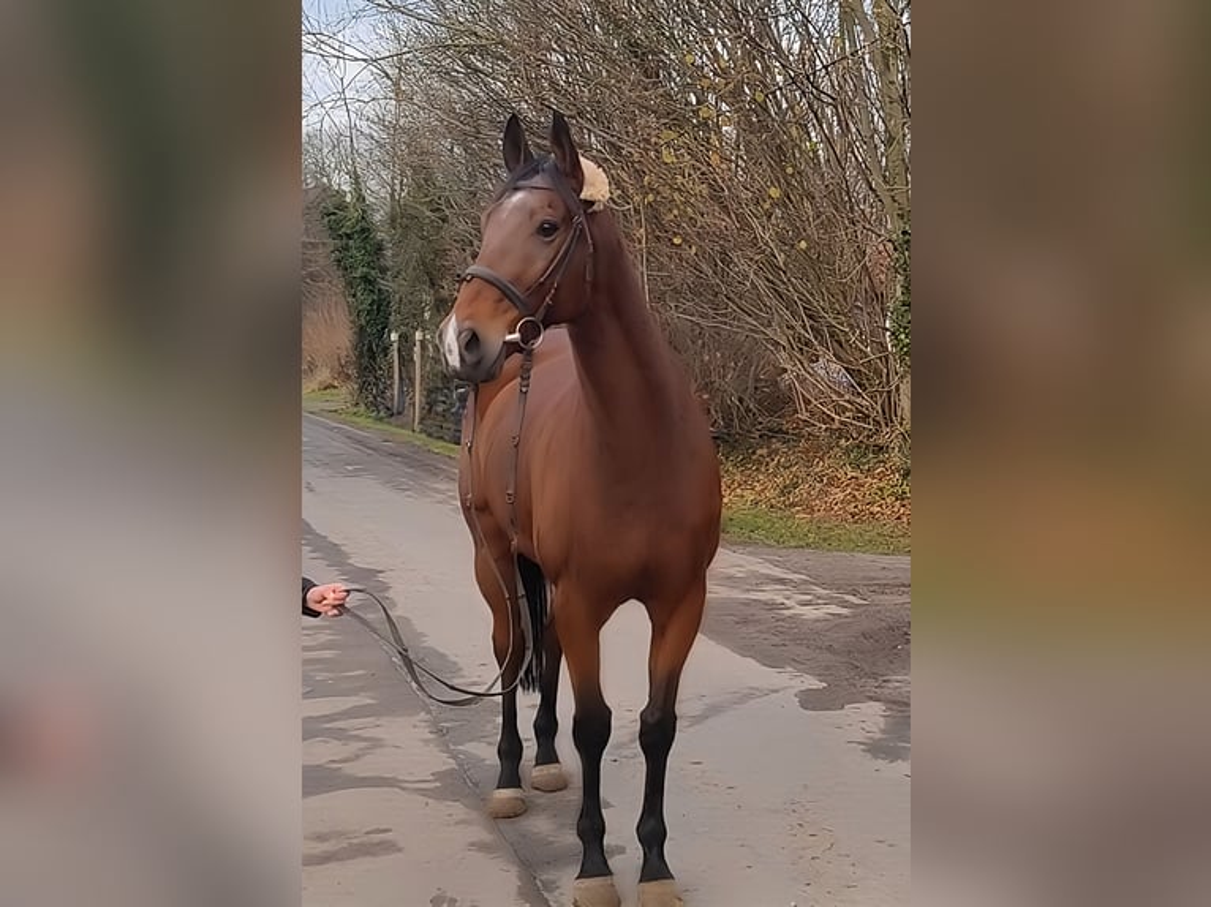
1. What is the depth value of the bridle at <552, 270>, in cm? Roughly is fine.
365cm
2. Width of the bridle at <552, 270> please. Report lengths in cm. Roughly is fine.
26cm
